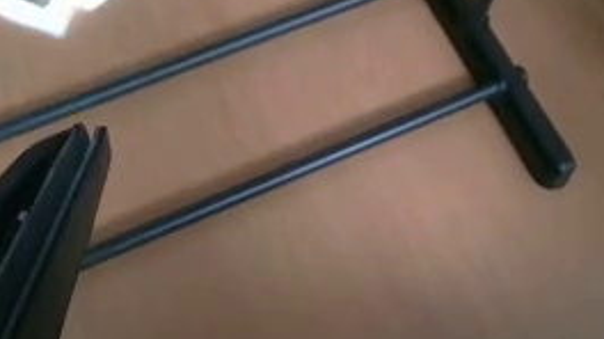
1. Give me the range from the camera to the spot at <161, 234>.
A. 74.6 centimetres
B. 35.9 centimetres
A.
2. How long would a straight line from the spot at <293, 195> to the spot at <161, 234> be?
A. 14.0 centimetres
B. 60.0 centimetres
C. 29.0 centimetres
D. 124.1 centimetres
A.
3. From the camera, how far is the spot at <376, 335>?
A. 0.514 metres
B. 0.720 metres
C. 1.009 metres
B.
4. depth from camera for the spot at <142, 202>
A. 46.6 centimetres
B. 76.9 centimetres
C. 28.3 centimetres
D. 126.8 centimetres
B.
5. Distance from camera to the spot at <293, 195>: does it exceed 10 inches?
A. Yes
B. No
A.
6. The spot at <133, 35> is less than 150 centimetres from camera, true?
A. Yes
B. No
A.
